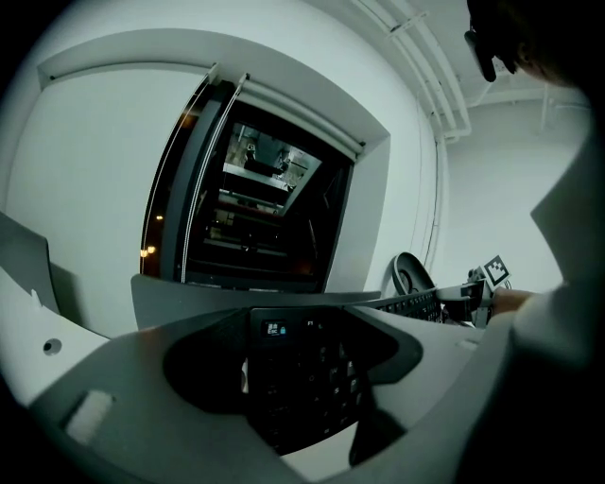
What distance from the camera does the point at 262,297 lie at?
12.54 inches

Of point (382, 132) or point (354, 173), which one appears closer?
point (382, 132)

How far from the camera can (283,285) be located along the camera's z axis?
0.709 meters

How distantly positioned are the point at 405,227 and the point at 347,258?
43.9 centimetres

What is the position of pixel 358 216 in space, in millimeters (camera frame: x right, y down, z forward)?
(307, -119, 707)

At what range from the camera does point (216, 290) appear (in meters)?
0.271

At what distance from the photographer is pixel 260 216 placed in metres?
1.285

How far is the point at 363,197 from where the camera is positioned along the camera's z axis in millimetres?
699

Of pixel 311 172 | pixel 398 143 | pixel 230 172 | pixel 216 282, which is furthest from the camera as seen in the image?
pixel 230 172

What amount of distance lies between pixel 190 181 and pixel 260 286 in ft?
1.741

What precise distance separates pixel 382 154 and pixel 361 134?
0.164 meters

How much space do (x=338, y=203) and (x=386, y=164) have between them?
1.097ft

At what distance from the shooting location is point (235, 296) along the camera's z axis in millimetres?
292

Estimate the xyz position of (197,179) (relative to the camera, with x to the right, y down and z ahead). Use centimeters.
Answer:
(-35.6, -20.7, 40.9)

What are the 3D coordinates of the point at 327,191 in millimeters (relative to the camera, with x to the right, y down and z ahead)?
(182, -311, 898)

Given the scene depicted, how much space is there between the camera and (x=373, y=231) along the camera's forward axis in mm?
615

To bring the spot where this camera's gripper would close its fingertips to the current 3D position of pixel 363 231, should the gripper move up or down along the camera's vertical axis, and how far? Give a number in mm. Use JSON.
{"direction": "up", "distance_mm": 91}

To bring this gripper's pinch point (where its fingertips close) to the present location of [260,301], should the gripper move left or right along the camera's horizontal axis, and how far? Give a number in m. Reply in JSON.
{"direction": "left", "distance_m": 0.102}

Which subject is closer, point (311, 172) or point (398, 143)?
point (398, 143)

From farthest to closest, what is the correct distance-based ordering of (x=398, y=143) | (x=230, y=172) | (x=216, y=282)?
(x=230, y=172) → (x=398, y=143) → (x=216, y=282)

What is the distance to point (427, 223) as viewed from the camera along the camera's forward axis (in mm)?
1046

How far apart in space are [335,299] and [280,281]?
0.347m

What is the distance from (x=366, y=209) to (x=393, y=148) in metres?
0.371

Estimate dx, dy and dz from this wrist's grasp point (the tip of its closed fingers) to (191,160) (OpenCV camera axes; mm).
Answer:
(-387, -329, 279)

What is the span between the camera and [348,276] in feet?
2.285

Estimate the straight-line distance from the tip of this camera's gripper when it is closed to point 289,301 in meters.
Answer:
0.267

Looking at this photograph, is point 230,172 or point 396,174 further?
point 230,172
